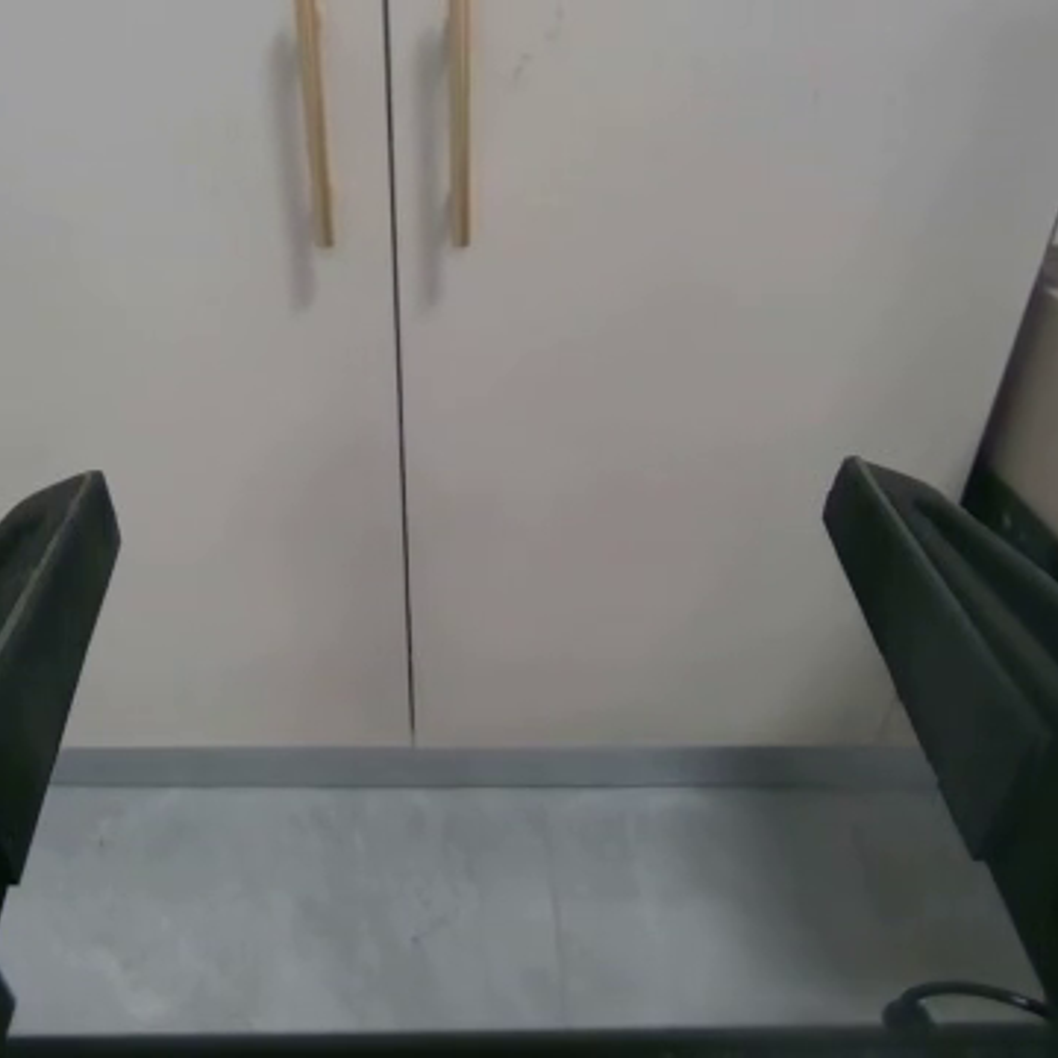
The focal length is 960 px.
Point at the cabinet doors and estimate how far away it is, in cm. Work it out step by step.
Pixel: (648, 351)
Endpoints: (404, 373), (1000, 373)
Span in pixels = 1000 - 404 = 596 px
Real span ≈ 39.3 cm
Distance from the camera = focal length · real span / span in pixels = 960 · 39.3 / 596 = 63.3 cm
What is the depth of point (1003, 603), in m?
0.10
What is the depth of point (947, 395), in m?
0.63
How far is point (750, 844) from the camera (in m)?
0.87
